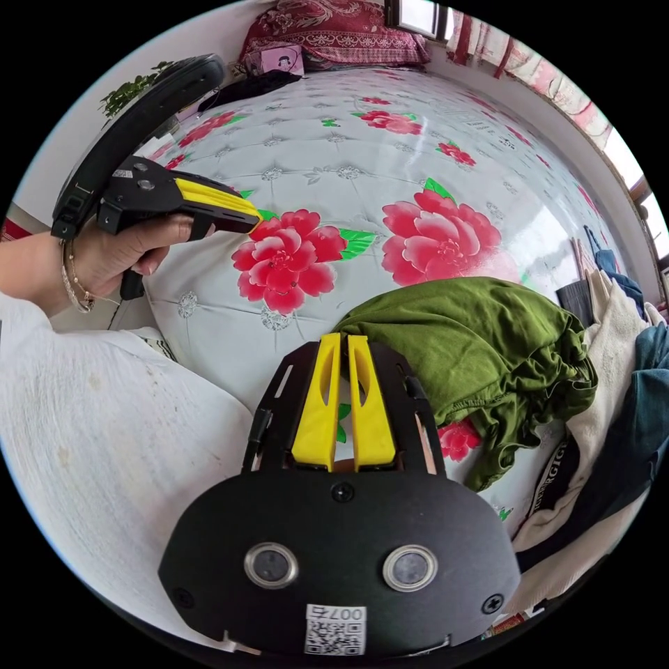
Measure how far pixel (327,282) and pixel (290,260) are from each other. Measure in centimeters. 4.8 cm.
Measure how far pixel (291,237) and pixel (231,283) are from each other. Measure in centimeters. 8.5 cm.
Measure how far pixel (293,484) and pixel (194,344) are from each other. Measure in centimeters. 20.1 cm.
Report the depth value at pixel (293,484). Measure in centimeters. 4.6 cm.
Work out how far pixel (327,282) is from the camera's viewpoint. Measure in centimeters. 19.1 cm.
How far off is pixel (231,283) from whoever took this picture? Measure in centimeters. 19.3 cm.
